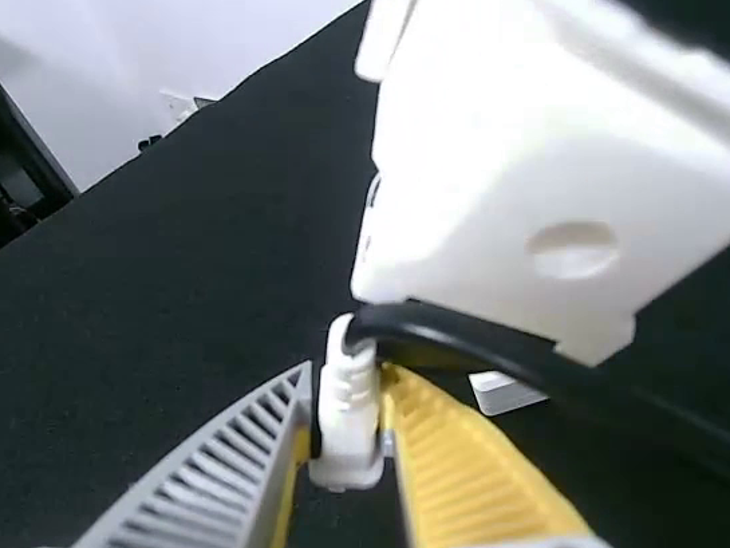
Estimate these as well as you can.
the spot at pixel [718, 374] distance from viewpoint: 8.6 inches
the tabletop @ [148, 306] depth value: 13.1 inches
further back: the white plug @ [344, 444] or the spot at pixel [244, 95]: the spot at pixel [244, 95]
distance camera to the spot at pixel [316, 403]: 4.8 inches
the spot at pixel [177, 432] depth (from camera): 10.4 inches
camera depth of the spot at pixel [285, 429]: 4.1 inches
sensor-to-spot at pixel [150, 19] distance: 46.0 inches
